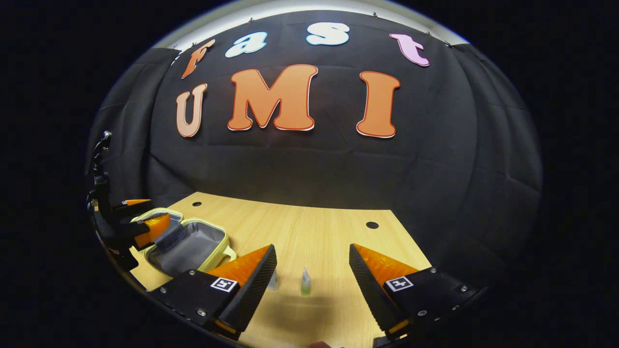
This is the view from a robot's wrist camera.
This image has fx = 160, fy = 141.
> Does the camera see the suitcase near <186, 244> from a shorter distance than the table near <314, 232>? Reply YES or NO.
YES.
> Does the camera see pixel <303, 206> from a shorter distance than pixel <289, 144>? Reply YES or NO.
NO.
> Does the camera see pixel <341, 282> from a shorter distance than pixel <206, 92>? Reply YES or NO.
YES.
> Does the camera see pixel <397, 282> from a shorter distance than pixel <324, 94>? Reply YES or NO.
YES.
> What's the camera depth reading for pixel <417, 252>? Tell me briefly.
Estimated at 423 mm.
